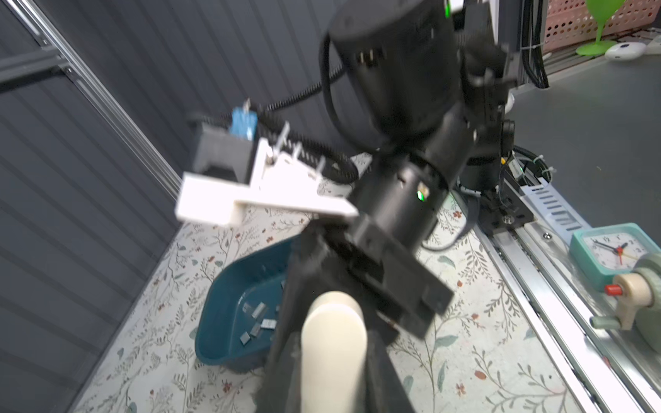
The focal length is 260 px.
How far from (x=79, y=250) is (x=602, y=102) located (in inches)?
43.00

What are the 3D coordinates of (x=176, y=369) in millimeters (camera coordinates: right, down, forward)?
(-251, 247, 433)

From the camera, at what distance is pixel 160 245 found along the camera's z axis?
743 millimetres

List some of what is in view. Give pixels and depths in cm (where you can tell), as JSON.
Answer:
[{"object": "staples", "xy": [268, 323]}, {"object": "cream stapler", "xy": [334, 340], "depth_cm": 8.4}]

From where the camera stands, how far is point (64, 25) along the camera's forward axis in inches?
22.62

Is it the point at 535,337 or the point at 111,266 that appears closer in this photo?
the point at 535,337

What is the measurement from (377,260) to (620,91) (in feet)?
2.305

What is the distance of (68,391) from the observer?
48.7 centimetres

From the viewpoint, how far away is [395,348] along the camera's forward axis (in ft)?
1.091

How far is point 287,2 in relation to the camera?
21.62 inches

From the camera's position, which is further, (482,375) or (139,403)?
(139,403)

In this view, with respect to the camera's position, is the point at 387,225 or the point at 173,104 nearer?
the point at 387,225

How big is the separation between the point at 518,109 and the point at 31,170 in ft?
3.338

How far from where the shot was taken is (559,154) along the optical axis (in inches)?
17.64

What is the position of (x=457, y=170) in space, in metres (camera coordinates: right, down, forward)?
(0.083, -0.022, 0.169)

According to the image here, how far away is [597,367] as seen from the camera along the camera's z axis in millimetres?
254

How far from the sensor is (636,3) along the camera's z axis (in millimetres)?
604

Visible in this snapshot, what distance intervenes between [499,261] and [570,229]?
102 mm
